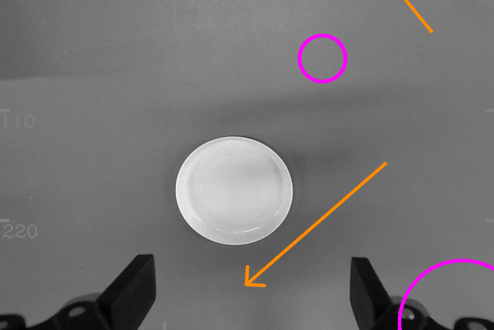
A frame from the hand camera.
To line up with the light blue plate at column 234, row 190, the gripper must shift left.
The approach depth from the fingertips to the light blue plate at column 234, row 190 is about 37.7 cm.
